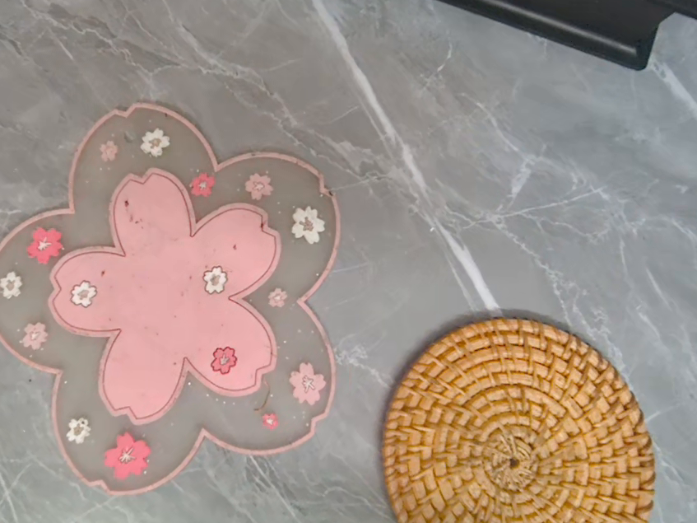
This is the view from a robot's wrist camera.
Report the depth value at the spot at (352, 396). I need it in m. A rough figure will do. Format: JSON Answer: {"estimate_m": 0.23}
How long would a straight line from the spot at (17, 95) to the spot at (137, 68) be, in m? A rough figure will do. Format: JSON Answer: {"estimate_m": 0.06}
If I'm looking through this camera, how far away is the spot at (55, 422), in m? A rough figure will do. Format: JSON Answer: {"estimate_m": 0.21}
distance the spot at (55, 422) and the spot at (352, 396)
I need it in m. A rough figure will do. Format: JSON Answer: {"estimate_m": 0.12}
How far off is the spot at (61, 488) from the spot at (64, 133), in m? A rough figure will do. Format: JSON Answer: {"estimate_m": 0.14}
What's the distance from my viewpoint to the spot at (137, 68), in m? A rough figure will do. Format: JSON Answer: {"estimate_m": 0.24}
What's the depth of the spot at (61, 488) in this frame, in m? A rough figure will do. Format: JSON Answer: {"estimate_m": 0.21}
